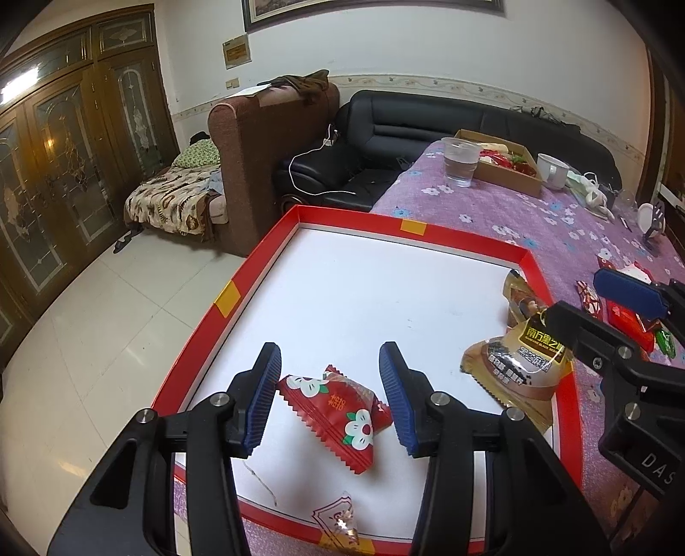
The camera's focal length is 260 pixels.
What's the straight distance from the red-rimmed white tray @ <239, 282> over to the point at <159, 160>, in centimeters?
Roughly 314.7 centimeters in a straight line.

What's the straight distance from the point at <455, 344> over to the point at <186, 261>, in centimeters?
Roughly 178.8 centimeters in a straight line.

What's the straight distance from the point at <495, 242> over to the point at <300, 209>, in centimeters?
Roughly 20.7 centimeters in a straight line.

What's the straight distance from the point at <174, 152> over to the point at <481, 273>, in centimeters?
Roughly 336.2 centimeters in a straight line.

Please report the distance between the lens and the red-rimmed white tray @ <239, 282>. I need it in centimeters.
Roughly 19.7 centimeters from the viewpoint.

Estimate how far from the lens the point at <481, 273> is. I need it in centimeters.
Depth: 23.1 centimeters.

